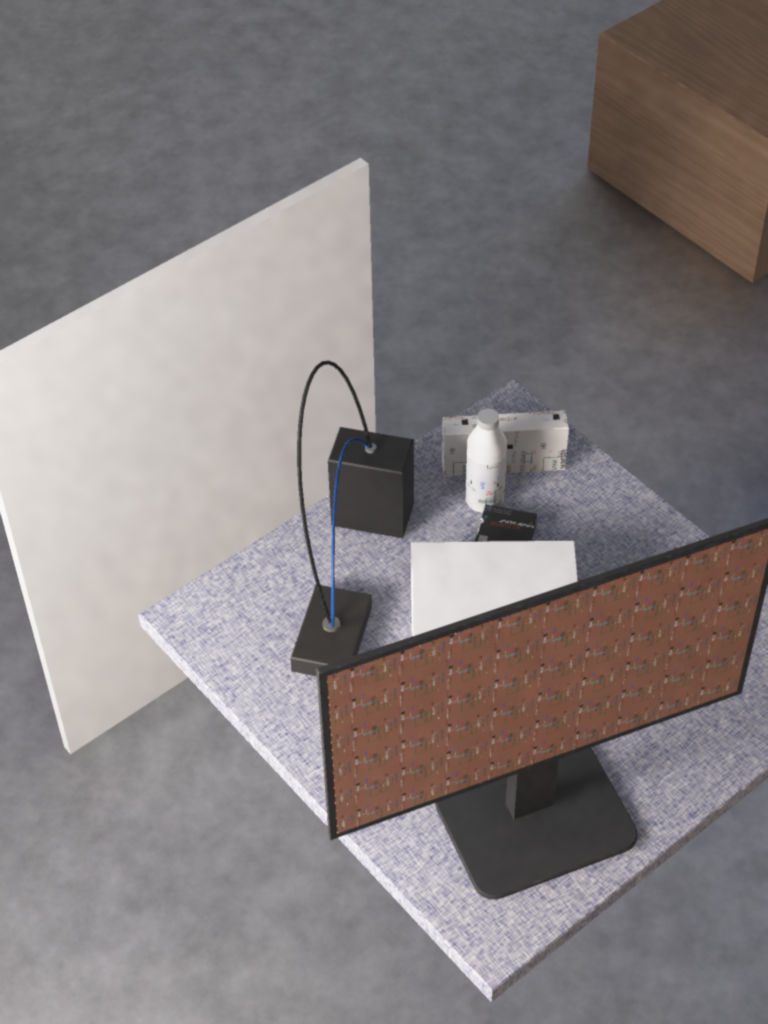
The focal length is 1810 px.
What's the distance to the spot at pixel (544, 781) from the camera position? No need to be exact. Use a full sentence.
The distance from the camera to the spot at pixel (544, 781) is 2.2 metres.

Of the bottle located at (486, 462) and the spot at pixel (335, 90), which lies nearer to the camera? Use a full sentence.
Between the bottle located at (486, 462) and the spot at pixel (335, 90), the one more in the foreground is the bottle located at (486, 462).

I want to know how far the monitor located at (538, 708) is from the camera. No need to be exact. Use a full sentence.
Relative to the camera, the monitor located at (538, 708) sits at a depth of 2.1 metres.

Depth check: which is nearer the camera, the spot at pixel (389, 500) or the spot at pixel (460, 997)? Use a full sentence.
Weighing the spot at pixel (389, 500) against the spot at pixel (460, 997) for camera distance, the nearer is the spot at pixel (389, 500).

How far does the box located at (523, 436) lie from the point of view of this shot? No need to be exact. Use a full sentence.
The depth of the box located at (523, 436) is 2.6 metres.

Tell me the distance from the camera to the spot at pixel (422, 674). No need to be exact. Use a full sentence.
The range from the camera to the spot at pixel (422, 674) is 1.9 metres.

